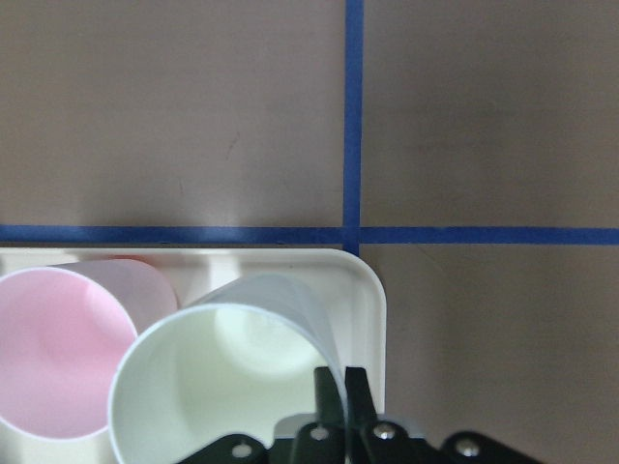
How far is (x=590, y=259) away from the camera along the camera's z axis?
0.264m

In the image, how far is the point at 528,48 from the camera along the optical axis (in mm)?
250

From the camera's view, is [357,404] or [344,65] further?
[344,65]

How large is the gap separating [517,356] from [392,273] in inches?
3.64

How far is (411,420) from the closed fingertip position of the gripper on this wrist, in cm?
13.8

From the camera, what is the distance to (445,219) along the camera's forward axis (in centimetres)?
26.2

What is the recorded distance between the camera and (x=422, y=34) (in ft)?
0.818

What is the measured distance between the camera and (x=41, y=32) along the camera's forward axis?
251 mm

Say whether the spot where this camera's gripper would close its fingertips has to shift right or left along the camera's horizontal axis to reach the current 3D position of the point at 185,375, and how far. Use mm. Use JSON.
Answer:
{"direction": "left", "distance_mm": 67}

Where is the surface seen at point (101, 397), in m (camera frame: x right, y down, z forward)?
(-0.103, 0.080, 0.218)

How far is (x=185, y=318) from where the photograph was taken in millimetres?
196

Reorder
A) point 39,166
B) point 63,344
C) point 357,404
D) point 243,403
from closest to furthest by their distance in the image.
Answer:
point 357,404, point 243,403, point 63,344, point 39,166

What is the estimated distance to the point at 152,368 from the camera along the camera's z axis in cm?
16.8

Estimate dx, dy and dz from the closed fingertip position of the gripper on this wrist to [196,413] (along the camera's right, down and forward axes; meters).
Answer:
(-0.061, 0.018, 0.028)

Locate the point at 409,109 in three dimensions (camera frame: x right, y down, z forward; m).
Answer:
(0.055, -0.071, 0.255)

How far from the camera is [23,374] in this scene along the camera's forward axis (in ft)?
0.684

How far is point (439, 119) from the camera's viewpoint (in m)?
0.255

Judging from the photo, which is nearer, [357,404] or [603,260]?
[357,404]

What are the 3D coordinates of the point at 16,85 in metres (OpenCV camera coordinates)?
(-0.168, -0.085, 0.254)

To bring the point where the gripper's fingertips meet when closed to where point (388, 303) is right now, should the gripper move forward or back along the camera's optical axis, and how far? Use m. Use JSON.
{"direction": "forward", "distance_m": 0.108}

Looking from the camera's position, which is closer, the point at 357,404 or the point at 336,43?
the point at 357,404

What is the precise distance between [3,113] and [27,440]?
0.653ft

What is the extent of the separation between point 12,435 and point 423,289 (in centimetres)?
26.9

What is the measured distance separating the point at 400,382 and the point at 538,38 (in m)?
0.214

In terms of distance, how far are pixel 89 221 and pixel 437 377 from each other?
0.749ft

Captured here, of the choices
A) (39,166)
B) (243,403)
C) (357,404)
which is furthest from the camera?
(39,166)

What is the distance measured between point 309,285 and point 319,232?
0.104 feet
